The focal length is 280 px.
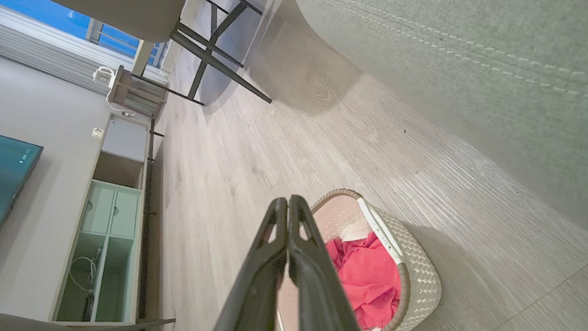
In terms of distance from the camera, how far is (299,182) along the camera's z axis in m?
0.812

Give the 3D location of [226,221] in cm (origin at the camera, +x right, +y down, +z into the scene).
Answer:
(-27.3, 22.4, 112.3)

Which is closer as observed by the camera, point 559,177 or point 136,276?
point 559,177

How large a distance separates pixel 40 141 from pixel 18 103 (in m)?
0.585

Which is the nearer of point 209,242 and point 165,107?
point 209,242

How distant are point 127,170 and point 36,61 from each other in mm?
1947

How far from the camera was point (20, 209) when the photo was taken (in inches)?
68.92

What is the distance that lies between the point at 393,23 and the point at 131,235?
184.9 centimetres

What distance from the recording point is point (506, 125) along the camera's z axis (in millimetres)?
184

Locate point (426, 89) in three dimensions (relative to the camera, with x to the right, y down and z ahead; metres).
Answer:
(0.115, -0.066, 0.244)

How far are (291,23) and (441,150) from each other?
0.863 meters

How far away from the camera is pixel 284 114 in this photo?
97.2 centimetres

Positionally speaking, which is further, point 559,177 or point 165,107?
point 165,107

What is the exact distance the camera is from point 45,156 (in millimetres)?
2147

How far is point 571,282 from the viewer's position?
0.332 metres

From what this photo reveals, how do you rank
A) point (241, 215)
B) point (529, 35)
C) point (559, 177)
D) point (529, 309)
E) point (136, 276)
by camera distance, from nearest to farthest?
point (529, 35) < point (559, 177) < point (529, 309) < point (241, 215) < point (136, 276)

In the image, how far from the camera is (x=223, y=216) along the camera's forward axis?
3.822ft

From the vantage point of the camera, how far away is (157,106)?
10.036 feet

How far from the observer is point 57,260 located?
5.391ft

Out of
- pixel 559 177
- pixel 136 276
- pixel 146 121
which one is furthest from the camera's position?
pixel 146 121

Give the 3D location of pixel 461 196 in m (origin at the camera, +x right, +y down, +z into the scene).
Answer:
(0.271, 0.050, 0.460)

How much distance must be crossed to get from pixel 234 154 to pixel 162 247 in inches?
37.47

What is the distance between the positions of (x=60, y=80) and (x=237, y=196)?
10.513 ft
